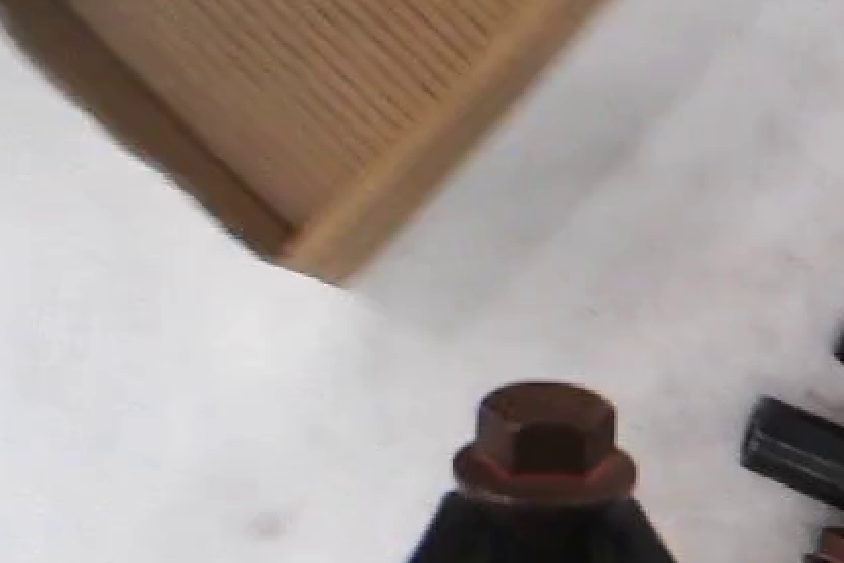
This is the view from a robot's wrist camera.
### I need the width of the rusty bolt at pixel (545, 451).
1.6 cm

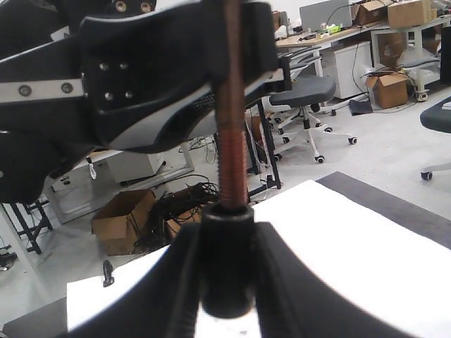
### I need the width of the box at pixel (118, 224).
31.6 cm

